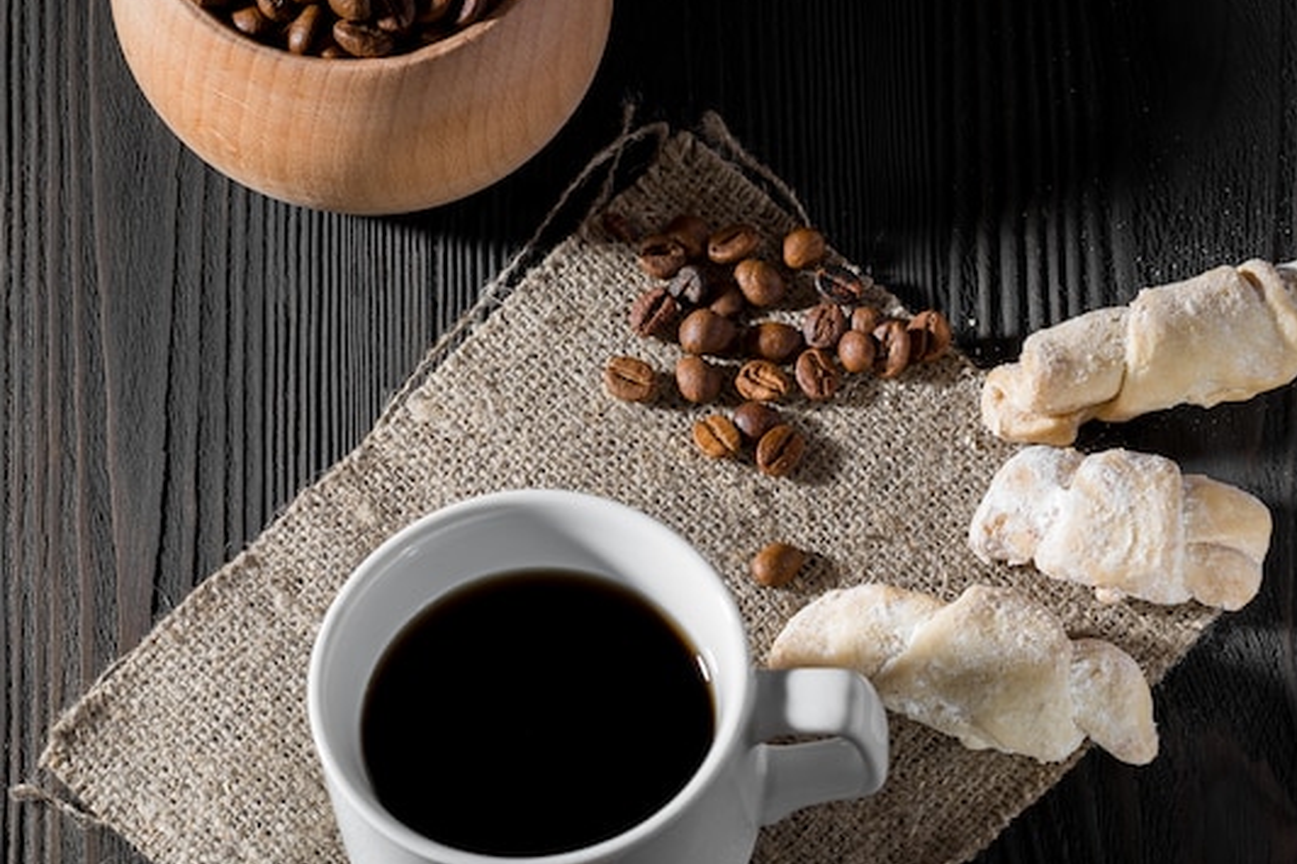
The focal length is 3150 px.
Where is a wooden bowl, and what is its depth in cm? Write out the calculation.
Position in the image: (373, 101)
Opposite edges: (130, 66), (607, 27)
Size in the image = sqrt((607 - 130)**2 + (66 - 27)**2) = 479 px
True size ~ 9.7 cm
Depth = focal length * true size / size in the image = 3150 * 9.7 / 479 = 63.8 cm
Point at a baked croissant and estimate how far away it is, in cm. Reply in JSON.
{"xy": [1191, 341], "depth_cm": 64.2}
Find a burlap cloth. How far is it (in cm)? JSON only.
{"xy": [558, 427], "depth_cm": 65.7}
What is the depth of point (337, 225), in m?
0.684
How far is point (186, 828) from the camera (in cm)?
63.5
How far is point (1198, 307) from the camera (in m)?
0.644
